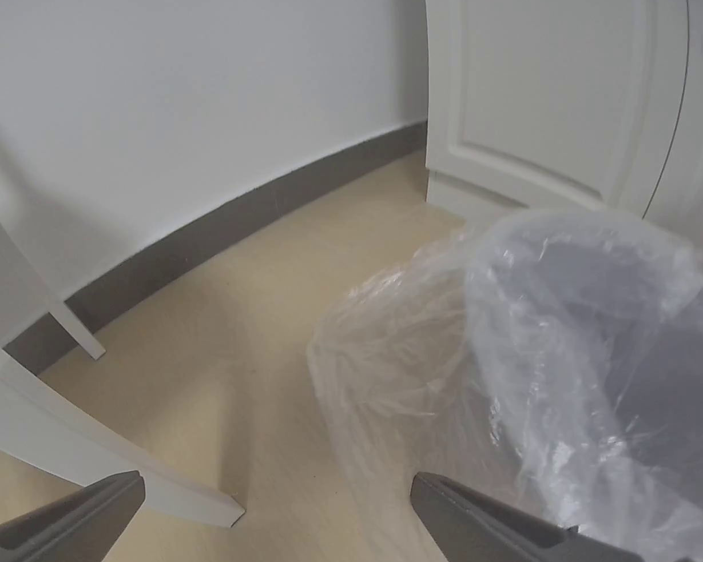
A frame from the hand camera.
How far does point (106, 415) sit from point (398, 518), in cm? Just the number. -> 41.2
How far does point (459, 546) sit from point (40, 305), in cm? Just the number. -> 59.5
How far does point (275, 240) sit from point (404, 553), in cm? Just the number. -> 55.7
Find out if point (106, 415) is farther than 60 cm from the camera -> No.
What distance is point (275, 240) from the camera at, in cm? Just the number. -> 59.9
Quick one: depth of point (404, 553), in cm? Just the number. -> 21.5
